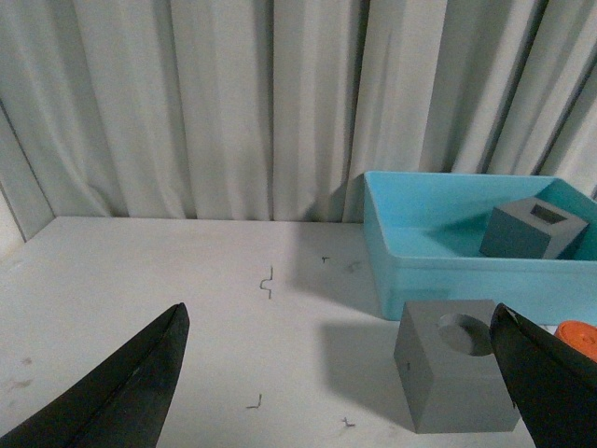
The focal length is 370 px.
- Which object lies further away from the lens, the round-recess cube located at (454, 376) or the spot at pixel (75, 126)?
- The spot at pixel (75, 126)
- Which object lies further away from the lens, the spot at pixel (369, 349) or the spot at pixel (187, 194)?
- The spot at pixel (187, 194)
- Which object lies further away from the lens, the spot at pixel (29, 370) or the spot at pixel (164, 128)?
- The spot at pixel (164, 128)
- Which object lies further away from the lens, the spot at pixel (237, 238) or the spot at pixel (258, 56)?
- The spot at pixel (237, 238)
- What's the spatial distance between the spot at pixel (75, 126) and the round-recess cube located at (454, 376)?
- 0.602m
